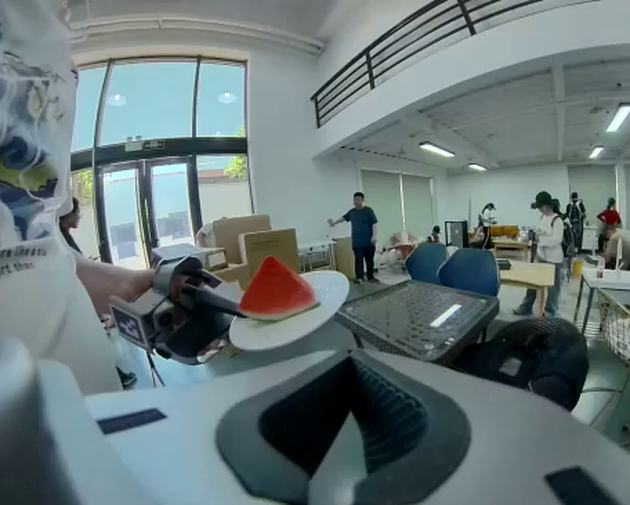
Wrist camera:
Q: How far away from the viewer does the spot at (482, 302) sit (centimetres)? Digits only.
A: 80.0
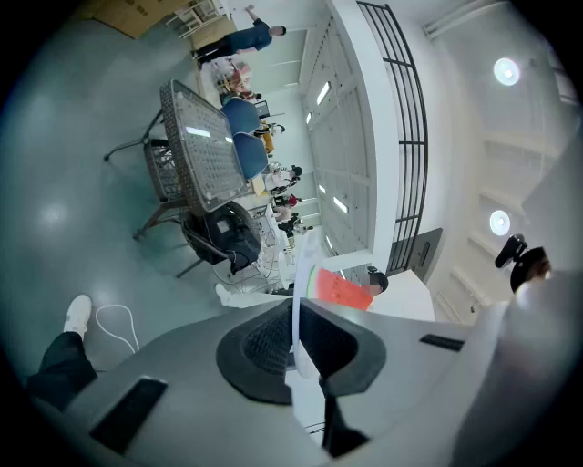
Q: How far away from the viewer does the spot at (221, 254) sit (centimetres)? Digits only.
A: 70.4
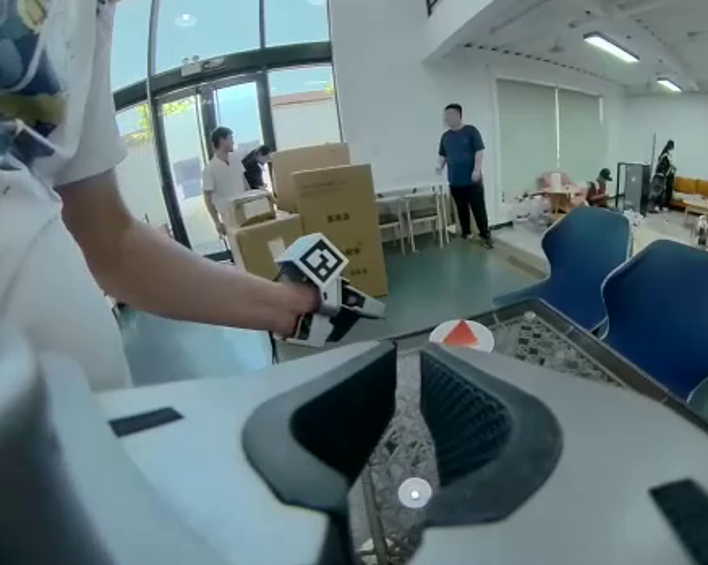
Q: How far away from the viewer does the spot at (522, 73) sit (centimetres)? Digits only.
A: 243.6
